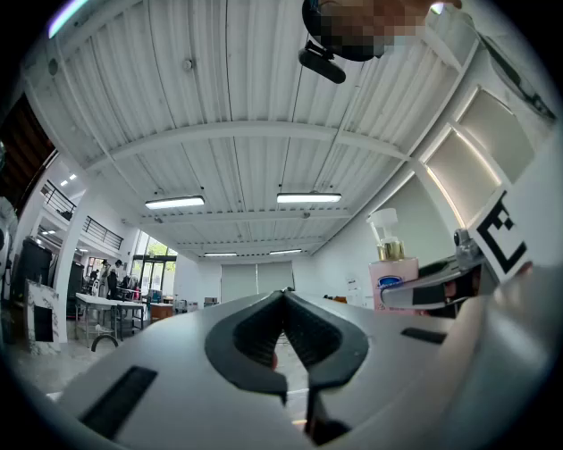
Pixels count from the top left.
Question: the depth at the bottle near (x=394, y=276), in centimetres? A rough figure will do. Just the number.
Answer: 13

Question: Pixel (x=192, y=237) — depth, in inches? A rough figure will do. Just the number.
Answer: 153

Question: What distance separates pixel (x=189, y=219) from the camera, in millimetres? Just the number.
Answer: 2709

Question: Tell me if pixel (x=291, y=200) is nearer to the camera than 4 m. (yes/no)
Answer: Yes.

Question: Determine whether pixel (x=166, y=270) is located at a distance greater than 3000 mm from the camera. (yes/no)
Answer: Yes.

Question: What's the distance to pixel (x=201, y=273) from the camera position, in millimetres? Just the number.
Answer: 4941

